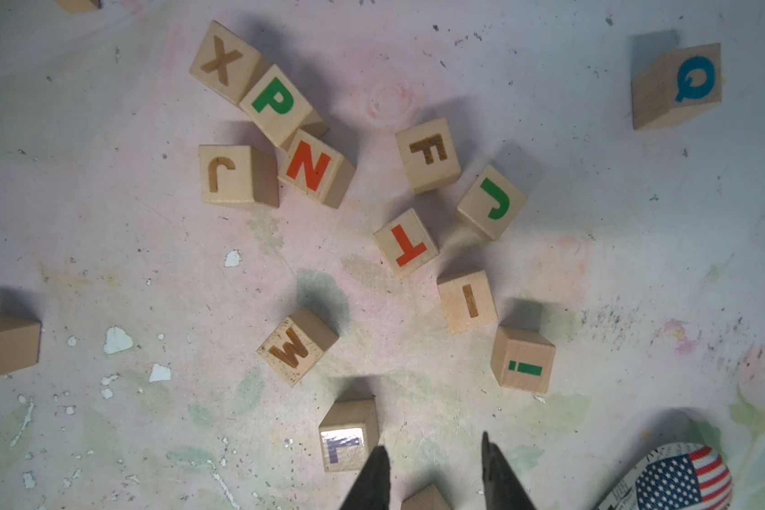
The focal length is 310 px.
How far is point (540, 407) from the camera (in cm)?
21.8
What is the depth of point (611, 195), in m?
0.20
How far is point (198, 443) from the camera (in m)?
0.22
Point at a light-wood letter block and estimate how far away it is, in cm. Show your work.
Location: (301, 339)
Endpoints: (278, 326), (316, 362)
Size in the image = √((316 - 278)² + (362 - 326)²) = 52 px
True size ≈ 3.0 cm
Distance from the camera = focal length × true size / size in the image = 310 × 3.0 / 52 = 17.9 cm
